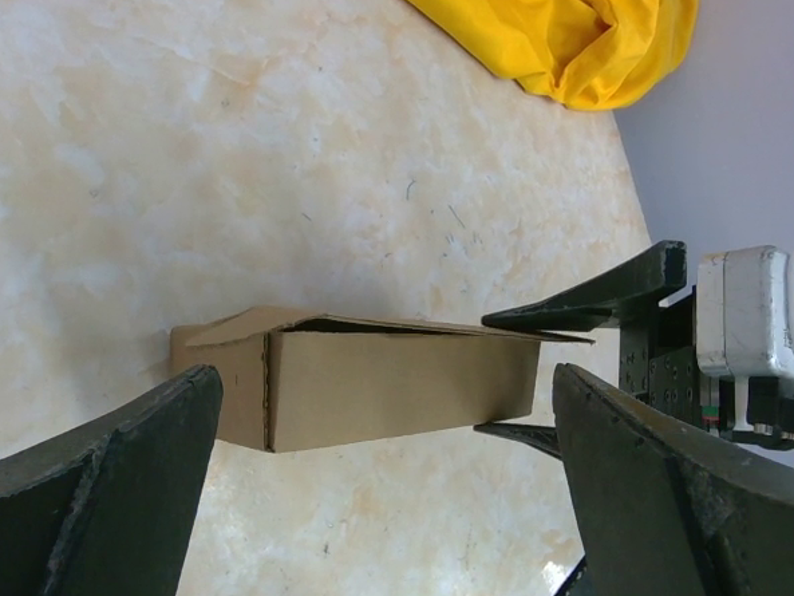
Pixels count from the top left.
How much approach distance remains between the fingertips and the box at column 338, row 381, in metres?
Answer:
0.049 m
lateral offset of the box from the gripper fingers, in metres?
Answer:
left 0.019 m
